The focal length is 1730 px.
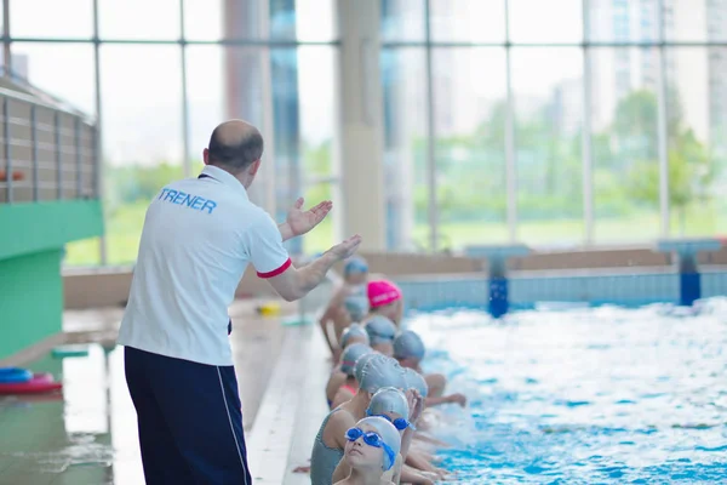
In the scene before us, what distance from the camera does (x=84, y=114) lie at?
1635 centimetres

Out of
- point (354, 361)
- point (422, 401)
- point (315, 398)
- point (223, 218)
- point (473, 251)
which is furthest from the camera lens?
point (473, 251)

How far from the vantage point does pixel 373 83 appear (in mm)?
23875

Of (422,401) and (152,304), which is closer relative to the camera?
(152,304)

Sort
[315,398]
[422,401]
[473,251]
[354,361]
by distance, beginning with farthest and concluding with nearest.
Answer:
[473,251] > [315,398] > [354,361] > [422,401]

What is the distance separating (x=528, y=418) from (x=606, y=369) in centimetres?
312

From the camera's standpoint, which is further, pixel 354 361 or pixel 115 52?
pixel 115 52

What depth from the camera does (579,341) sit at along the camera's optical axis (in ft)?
52.4

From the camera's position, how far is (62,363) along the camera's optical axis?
14.0 meters

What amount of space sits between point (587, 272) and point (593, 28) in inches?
216

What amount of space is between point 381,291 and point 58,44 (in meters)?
12.6

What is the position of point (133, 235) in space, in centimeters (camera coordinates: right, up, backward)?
(-326, 9, -2454)

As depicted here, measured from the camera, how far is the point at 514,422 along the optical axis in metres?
10.3

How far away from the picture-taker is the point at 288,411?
31.6ft

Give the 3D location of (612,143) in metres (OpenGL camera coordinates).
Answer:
(3.70, 1.47, -25.68)

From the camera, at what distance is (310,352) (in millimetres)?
13121

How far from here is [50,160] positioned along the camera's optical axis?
1591 centimetres

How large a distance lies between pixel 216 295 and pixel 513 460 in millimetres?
4554

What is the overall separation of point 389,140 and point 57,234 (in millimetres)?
11266

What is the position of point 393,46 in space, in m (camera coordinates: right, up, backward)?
(0.42, 2.76, -24.37)

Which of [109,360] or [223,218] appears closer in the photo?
[223,218]

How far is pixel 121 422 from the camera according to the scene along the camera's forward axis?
988 centimetres

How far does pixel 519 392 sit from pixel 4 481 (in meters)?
4.87
